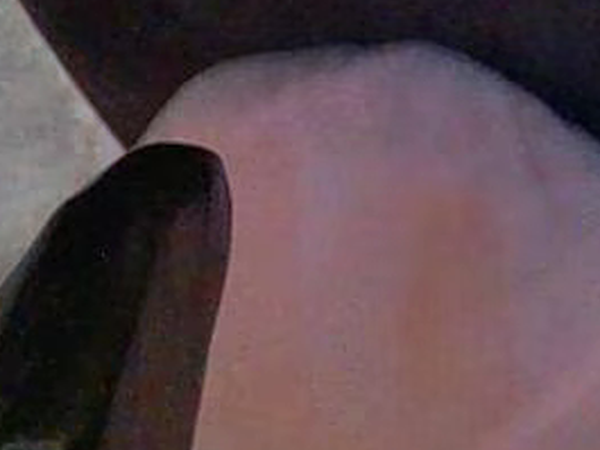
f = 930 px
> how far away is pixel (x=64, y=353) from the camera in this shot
2.6 in
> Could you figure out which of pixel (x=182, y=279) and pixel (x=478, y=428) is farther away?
Pixel (x=478, y=428)
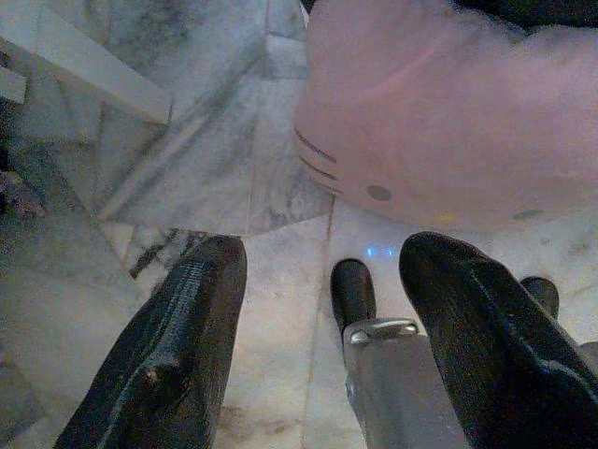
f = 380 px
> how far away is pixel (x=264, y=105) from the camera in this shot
26.4 in
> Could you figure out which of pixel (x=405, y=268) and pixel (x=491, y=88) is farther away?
Pixel (x=491, y=88)
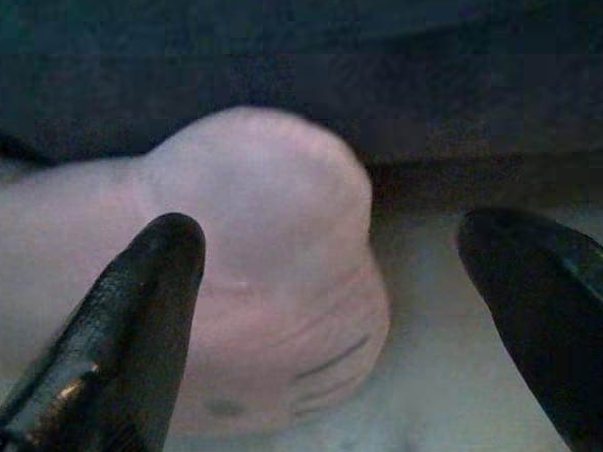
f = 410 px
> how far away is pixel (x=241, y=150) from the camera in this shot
8.4 in
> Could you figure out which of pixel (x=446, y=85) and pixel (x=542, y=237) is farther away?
Pixel (x=446, y=85)
